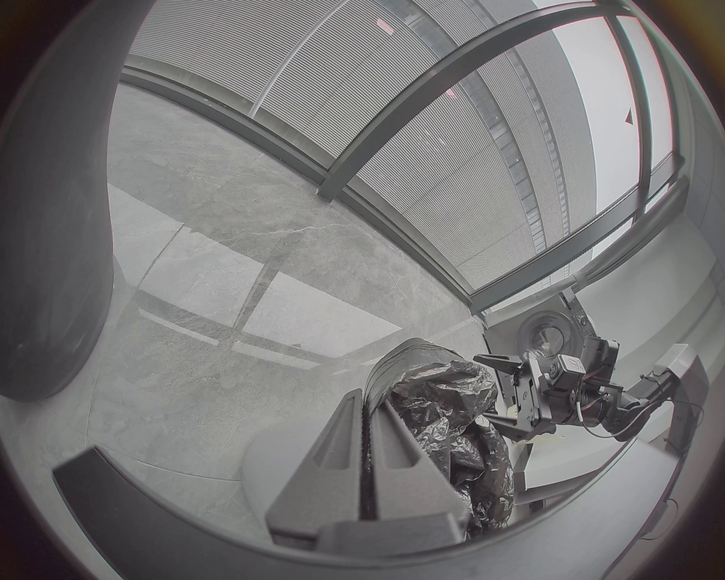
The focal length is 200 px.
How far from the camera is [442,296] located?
114.1cm

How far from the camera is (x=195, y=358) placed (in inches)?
8.97

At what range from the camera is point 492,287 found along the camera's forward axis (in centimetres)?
141.6

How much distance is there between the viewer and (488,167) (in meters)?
0.715

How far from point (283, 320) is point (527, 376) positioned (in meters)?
0.420

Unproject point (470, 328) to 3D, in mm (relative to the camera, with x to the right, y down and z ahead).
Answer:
(762, 270, 1263)

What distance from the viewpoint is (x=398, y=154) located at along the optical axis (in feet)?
2.294

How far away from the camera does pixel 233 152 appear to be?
0.487m

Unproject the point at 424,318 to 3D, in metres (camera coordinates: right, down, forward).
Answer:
(0.270, 0.124, 0.817)

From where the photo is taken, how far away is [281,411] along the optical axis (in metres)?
0.281

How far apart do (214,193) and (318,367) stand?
478mm

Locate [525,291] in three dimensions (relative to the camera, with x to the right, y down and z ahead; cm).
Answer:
(135.5, 1.0, 134.0)

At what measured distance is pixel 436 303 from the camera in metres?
1.011

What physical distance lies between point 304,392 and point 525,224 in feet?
4.640

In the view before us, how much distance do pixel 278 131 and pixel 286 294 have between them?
2.298ft

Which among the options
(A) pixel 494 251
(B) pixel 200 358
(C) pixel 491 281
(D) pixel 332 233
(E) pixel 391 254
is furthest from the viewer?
(C) pixel 491 281

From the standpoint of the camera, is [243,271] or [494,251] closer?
[243,271]

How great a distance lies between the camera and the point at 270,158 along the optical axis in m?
0.616

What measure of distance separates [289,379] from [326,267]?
316mm

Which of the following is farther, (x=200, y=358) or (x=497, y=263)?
(x=497, y=263)

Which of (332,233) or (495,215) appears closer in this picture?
(332,233)

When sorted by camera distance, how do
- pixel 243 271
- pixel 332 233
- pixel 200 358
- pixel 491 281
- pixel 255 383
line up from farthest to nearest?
pixel 491 281
pixel 332 233
pixel 243 271
pixel 255 383
pixel 200 358

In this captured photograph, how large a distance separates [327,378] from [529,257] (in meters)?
1.617
